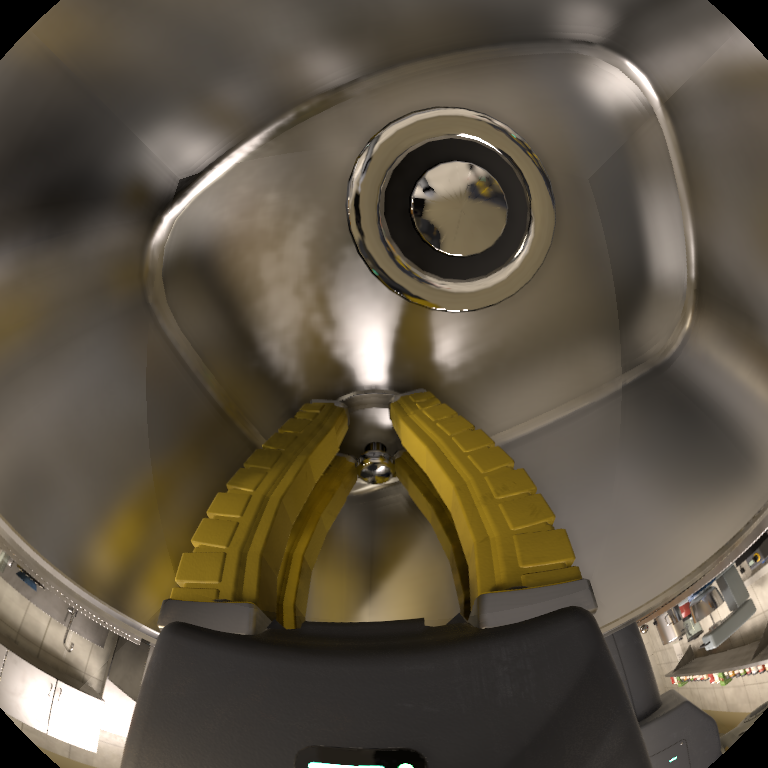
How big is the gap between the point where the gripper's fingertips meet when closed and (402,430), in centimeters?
3.0

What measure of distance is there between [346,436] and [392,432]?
0.024 m

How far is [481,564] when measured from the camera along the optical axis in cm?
5.6

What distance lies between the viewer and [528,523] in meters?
0.062

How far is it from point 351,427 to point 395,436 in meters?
0.023

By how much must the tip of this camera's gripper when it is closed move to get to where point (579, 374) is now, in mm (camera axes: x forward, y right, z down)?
(4, 117, -32)

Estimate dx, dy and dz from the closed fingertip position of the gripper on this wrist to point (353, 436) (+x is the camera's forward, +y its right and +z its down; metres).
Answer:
(0.011, -0.010, 0.000)

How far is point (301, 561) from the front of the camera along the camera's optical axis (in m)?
0.091

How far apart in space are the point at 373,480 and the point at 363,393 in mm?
44

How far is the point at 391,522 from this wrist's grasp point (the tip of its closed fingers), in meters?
0.057

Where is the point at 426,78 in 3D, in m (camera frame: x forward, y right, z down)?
(0.075, 0.017, -0.121)

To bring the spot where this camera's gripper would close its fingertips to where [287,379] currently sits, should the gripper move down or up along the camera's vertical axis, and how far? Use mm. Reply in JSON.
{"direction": "up", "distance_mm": 29}

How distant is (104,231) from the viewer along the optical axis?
70mm

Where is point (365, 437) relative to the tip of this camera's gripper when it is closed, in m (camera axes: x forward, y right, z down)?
(0.011, -0.004, 0.001)

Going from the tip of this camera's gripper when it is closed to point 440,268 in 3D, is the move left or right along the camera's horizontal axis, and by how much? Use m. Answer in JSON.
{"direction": "right", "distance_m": 0.029}

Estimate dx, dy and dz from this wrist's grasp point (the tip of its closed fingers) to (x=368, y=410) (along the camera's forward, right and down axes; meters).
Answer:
(0.003, -0.002, -0.014)

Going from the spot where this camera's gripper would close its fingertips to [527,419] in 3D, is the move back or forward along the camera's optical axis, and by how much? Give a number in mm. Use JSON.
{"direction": "forward", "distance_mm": 19}

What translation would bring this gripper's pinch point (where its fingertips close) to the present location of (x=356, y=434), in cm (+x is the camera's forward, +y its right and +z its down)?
(1.0, -0.9, -0.1)

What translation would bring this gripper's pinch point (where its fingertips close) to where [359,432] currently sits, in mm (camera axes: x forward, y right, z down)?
(9, -7, -2)

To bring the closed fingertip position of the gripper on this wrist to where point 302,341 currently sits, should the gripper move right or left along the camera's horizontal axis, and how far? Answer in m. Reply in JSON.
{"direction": "left", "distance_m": 0.032}
